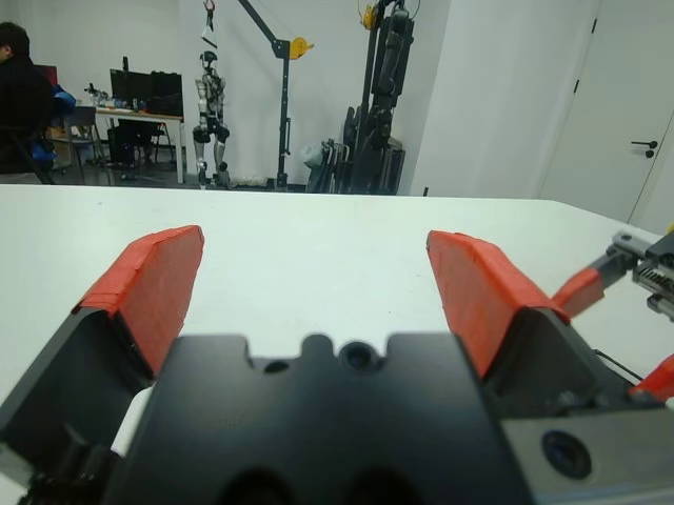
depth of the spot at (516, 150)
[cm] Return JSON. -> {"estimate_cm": 198.7}
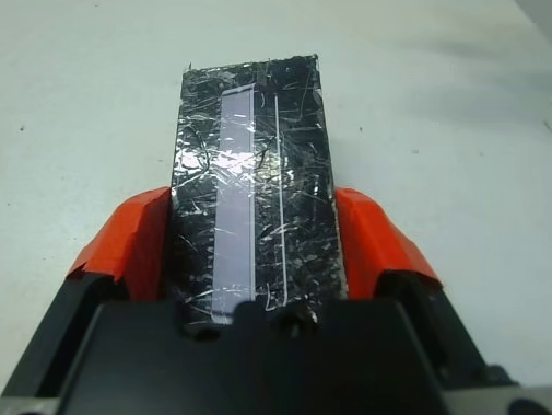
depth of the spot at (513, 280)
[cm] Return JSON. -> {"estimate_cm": 13.7}
